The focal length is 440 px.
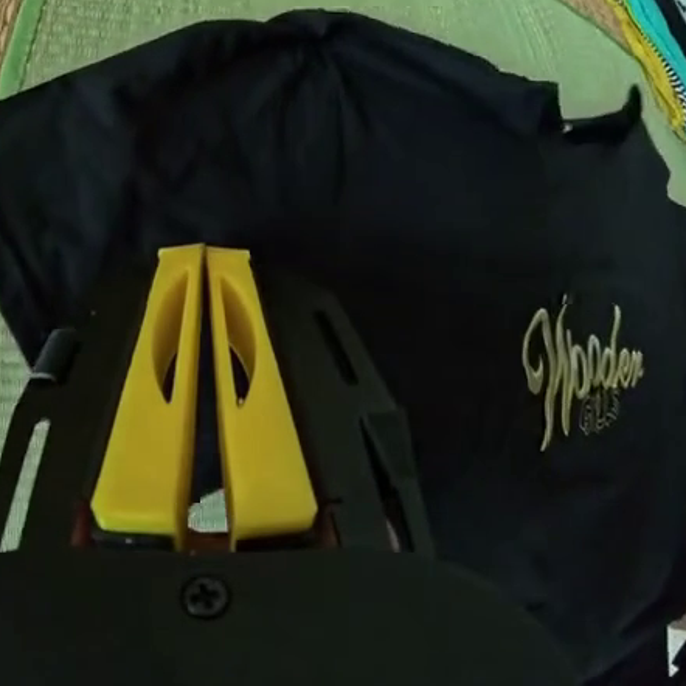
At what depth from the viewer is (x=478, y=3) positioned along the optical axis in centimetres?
38.7

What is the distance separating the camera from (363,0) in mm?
306

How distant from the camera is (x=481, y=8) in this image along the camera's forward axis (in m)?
0.388

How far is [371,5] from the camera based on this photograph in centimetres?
30.9
